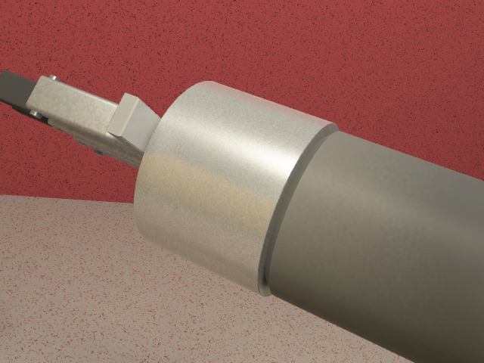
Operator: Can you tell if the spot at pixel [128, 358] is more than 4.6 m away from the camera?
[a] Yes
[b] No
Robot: [b]
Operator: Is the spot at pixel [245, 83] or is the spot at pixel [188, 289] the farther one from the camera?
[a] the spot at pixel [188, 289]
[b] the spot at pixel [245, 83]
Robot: [b]
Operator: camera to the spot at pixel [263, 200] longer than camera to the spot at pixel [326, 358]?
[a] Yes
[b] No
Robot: [b]
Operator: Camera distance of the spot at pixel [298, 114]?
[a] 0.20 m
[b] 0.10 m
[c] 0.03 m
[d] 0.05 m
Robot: [a]
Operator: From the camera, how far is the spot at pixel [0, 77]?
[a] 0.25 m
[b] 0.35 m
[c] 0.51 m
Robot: [a]
